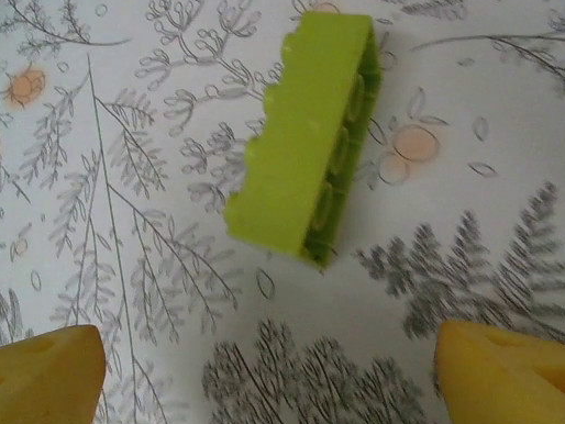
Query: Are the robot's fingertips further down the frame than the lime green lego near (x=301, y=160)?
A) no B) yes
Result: B)
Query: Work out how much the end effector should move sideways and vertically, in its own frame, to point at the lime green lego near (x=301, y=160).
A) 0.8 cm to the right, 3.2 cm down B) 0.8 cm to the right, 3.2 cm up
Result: B)
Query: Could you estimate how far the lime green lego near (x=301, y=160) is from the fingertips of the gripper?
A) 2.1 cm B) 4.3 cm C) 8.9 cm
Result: B)
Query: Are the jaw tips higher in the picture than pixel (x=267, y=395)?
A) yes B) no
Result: A)
